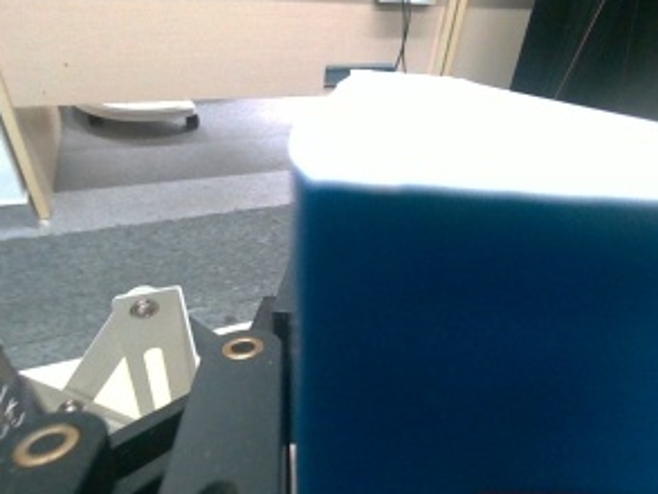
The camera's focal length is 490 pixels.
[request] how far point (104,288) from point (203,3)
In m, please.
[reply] 0.734m.
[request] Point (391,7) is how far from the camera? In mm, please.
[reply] 1327mm.
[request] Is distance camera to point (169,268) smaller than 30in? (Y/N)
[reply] N.
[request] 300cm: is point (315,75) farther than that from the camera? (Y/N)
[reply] N.
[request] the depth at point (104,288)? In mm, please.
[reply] 1237mm.
